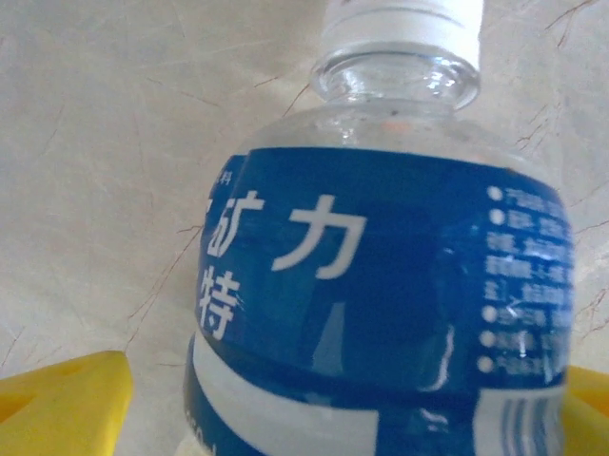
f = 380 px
Prompt: If you pan a magnifier downward starting at the photo's top edge, which of the blue bottle at [381, 285] or the white cap at [400, 14] does it pass over first?
(A) the white cap (B) the blue bottle
Response: (A) the white cap

Prompt: Would a student be correct in claiming the camera is closer to the blue bottle at [381, 285] than to the white cap at [400, 14]?
(A) no (B) yes
Response: (B) yes

Prompt: If you scatter-plot the objects' pixel coordinates on matplotlib's default y-up axes without inverting them, which of the blue bottle at [381, 285] or the white cap at [400, 14] is plotted higher?
(A) the blue bottle (B) the white cap
Response: (A) the blue bottle

